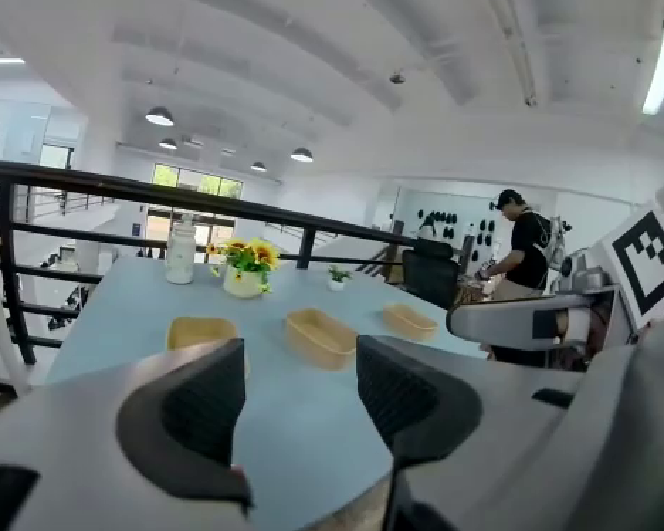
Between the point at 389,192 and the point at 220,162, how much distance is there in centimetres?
524.4

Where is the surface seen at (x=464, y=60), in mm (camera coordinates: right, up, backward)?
(2003, 2766, -2001)

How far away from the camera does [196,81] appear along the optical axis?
2.854 meters

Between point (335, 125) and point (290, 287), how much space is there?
5.277m

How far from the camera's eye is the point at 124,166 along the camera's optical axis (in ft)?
12.656

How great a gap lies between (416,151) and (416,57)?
1.714 meters

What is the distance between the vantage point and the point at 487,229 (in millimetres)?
4511

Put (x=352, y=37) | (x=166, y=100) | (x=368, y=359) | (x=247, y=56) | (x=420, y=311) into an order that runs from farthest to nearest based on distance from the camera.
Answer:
(x=166, y=100) > (x=247, y=56) > (x=352, y=37) > (x=420, y=311) > (x=368, y=359)

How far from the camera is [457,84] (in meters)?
2.552

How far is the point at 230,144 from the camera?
518.4 cm

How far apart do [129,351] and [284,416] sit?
26.3 cm

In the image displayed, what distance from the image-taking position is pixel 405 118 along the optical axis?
3.757m

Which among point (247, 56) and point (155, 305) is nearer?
point (155, 305)

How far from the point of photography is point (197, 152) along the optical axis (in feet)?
16.524

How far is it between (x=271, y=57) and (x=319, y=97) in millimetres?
1335

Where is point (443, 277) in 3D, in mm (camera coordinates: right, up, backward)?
(938, -117, -1751)

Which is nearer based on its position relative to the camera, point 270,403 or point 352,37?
point 270,403

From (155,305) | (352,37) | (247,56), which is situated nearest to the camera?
(155,305)

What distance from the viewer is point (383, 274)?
4.281m

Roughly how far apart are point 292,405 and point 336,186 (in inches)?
218.60

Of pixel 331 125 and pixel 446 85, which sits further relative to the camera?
pixel 331 125

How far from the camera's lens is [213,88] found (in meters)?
3.144

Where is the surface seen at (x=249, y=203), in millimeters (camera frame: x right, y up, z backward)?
(-364, 269, -870)
